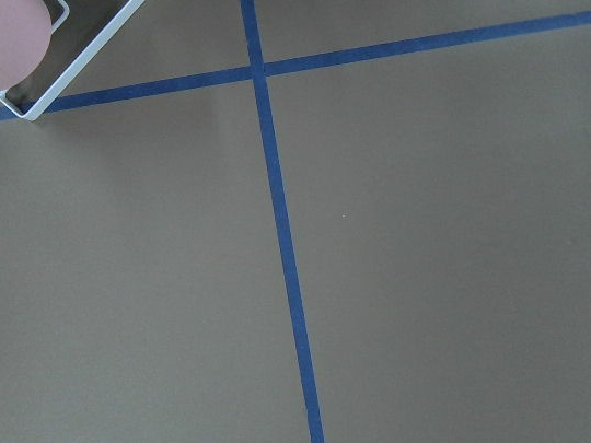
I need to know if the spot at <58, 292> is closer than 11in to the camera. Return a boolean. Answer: false
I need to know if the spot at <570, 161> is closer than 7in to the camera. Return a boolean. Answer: false
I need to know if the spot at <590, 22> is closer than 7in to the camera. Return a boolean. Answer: false
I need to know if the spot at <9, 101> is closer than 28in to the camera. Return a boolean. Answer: true
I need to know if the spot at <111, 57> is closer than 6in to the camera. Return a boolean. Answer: false
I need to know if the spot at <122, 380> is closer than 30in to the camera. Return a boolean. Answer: true
